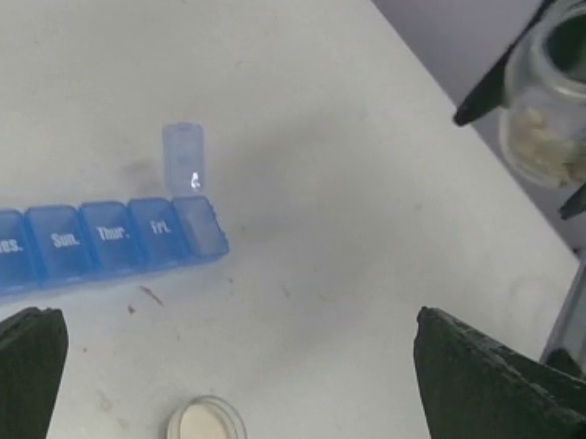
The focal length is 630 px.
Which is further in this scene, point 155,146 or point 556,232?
point 556,232

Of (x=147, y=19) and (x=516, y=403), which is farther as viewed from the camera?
(x=147, y=19)

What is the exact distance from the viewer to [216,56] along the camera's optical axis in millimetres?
481

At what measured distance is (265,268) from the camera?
0.398 m

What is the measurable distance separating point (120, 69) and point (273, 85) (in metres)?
0.142

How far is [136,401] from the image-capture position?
29.6 cm

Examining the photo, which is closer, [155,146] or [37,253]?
[37,253]

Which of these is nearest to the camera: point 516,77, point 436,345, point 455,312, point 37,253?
point 436,345

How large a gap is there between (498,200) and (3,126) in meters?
0.494

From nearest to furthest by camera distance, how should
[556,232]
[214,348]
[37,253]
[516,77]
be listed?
[516,77] < [37,253] < [214,348] < [556,232]

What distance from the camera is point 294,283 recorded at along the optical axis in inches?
16.05

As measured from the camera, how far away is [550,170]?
0.239 m

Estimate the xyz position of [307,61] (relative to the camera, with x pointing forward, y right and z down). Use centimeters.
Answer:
(56.1, 1.2, -13.9)

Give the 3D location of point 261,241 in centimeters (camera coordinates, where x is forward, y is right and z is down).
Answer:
(40.8, -2.1, 1.5)

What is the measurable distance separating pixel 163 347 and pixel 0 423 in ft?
0.712

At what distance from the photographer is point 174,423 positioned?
0.297 meters

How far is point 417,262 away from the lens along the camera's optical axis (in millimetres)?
509

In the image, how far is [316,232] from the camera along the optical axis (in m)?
0.450

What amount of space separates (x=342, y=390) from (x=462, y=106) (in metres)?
0.199

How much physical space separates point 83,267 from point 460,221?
1.283ft

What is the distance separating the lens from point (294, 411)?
13.97 inches

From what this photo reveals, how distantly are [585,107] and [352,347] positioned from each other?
24.3 cm

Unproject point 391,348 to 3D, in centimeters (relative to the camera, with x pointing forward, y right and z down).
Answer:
(43.6, 6.8, 8.9)
